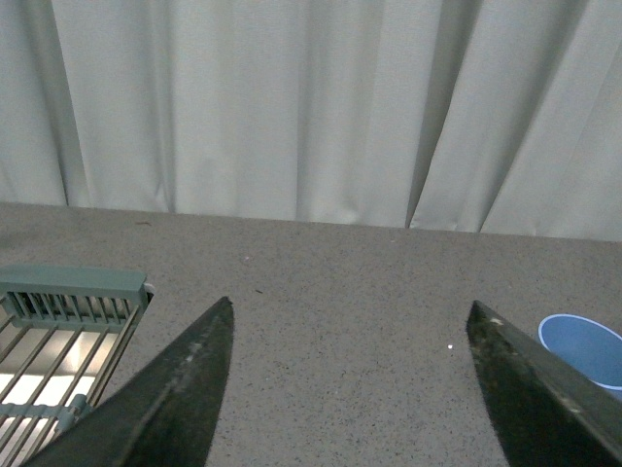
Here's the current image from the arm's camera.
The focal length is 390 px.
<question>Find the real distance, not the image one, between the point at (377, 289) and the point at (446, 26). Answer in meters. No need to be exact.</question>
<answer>0.36</answer>
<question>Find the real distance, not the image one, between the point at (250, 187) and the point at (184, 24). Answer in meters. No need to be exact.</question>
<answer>0.25</answer>
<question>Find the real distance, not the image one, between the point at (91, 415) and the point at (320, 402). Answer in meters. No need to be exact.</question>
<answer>0.35</answer>
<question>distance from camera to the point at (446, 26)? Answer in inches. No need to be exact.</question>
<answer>20</answer>
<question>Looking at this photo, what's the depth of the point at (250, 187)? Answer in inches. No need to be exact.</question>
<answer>25</answer>
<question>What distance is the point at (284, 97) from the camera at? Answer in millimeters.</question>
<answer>554</answer>
